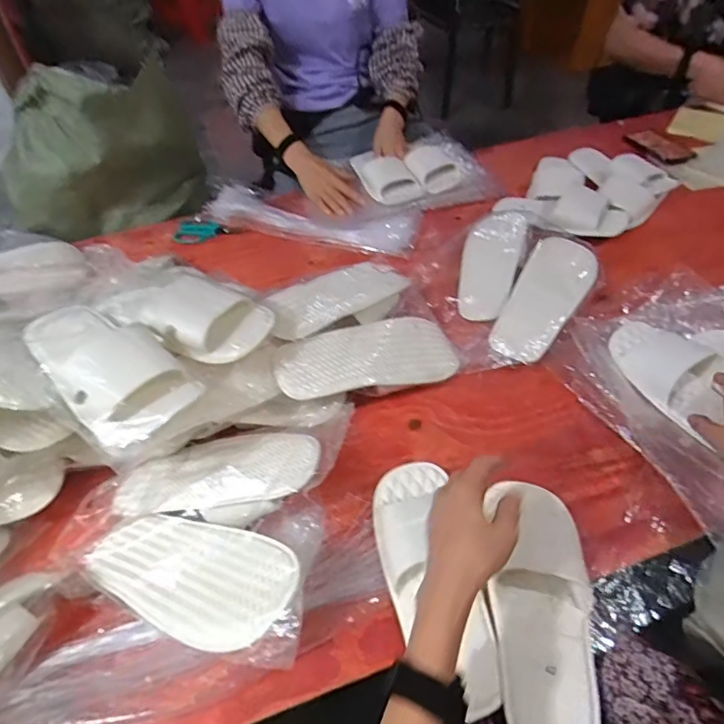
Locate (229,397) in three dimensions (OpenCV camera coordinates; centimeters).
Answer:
(-16.0, 4.3, 61.3)

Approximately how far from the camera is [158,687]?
19.19 inches

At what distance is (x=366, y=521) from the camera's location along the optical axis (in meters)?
0.589

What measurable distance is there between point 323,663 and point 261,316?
0.393 m

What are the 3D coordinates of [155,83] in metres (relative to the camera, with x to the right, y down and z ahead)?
(-0.417, -0.563, 1.021)

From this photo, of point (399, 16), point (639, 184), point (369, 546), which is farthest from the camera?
point (399, 16)

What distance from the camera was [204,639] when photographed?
1.454ft

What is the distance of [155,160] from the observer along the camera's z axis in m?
1.117

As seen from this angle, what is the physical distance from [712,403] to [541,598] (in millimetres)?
357

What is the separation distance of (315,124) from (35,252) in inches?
28.47

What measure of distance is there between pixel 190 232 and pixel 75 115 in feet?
0.916

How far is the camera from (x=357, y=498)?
61.2 cm

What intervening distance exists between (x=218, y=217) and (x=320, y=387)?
59.0 centimetres

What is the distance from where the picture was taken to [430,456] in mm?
656

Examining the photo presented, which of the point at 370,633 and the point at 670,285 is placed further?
the point at 670,285

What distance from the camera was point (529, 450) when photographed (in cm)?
64.8

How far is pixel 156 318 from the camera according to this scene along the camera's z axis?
0.603m

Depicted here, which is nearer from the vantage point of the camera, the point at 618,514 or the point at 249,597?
the point at 249,597

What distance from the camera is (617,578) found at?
0.537m

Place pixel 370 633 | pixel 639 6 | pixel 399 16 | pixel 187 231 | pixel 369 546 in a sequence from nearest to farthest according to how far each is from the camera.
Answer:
pixel 370 633 < pixel 369 546 < pixel 187 231 < pixel 399 16 < pixel 639 6

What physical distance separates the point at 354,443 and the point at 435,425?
0.113 meters

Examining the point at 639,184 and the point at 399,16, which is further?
the point at 399,16

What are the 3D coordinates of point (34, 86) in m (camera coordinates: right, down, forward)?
(-0.601, -0.506, 0.927)
